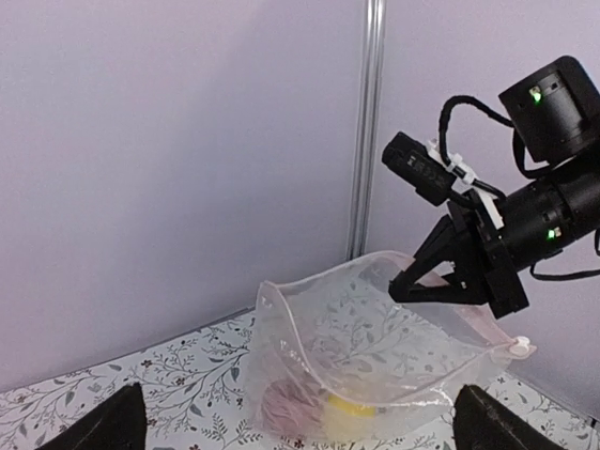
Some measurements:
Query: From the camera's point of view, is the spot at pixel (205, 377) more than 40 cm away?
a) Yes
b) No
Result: a)
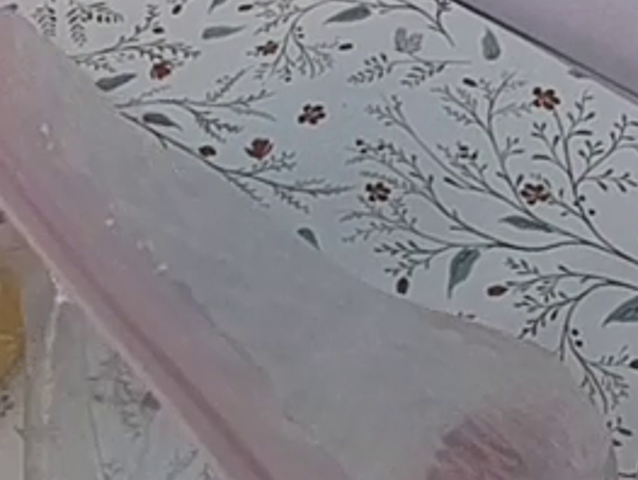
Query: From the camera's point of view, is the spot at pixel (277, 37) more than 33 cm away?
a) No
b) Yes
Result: b)
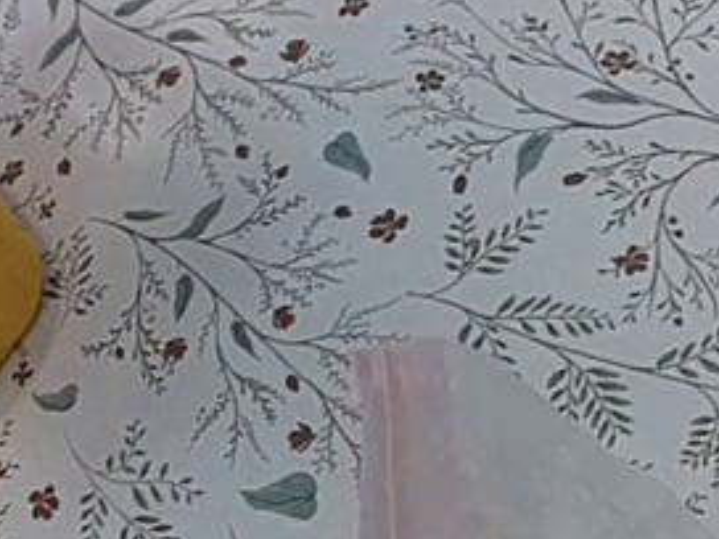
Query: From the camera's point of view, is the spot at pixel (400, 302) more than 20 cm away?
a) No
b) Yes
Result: b)
